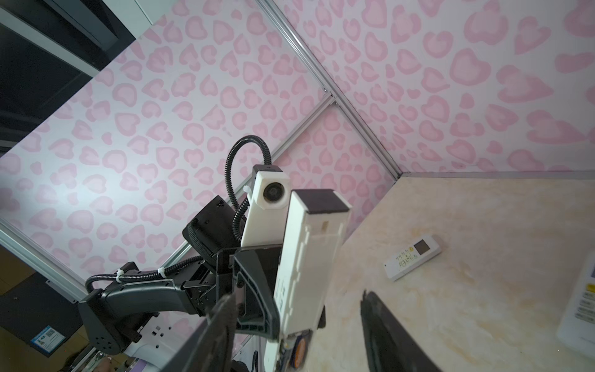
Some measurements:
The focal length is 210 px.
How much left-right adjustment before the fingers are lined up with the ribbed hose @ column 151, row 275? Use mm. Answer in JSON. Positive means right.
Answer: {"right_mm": -230}
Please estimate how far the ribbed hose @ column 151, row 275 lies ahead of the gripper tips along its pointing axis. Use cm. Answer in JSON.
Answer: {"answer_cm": 18.1}
